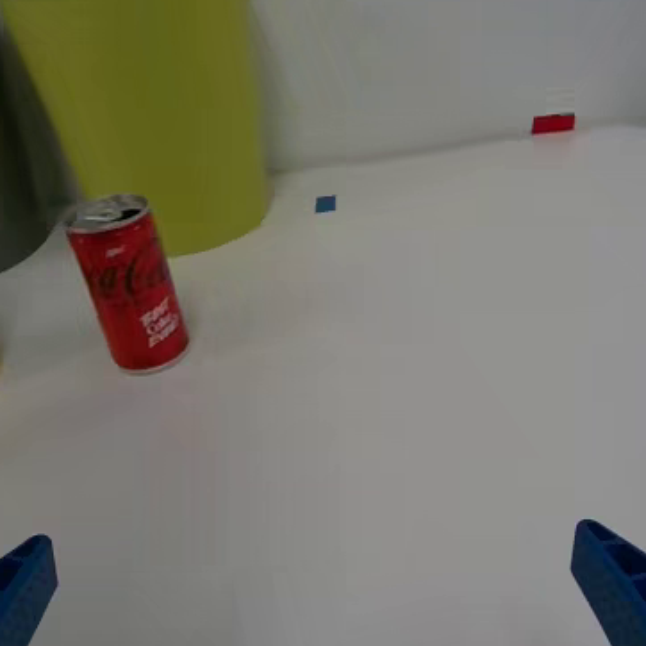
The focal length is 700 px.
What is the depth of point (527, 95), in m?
0.69
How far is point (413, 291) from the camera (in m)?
0.49
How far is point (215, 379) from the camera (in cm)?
43.7
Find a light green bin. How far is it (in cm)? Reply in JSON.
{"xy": [141, 84], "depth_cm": 51.4}
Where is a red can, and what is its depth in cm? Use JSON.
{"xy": [125, 281], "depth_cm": 41.7}
